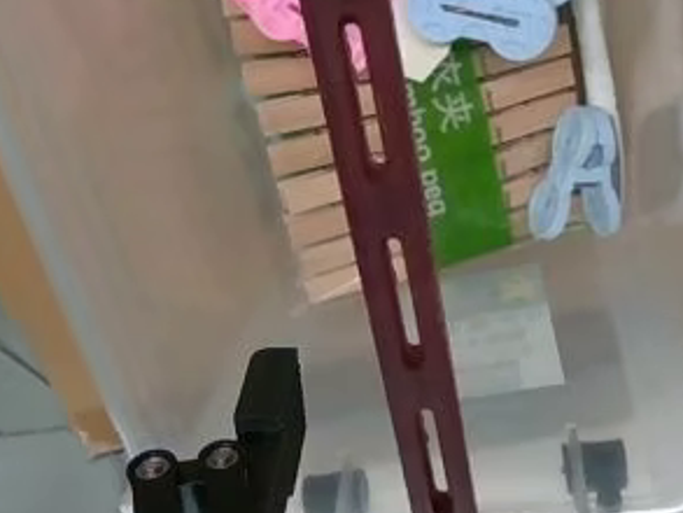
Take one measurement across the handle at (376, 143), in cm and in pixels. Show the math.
Physical size ≈ 1.7 cm
Edges: (333, 152), (411, 136)
Size in pixels = sqrt((411 - 333)^2 + (152 - 136)^2) = 80 px
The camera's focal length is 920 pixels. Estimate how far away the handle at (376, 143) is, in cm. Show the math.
Distance from the camera = focal length * physical size / size in pixels = 920 * 1.7 / 80 = 19.6 cm
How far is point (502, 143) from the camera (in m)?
0.355
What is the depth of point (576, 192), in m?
0.366
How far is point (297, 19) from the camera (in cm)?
28.8
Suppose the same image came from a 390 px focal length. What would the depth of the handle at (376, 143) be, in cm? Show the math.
Distance from the camera = focal length * physical size / size in pixels = 390 * 1.7 / 80 = 8.3 cm
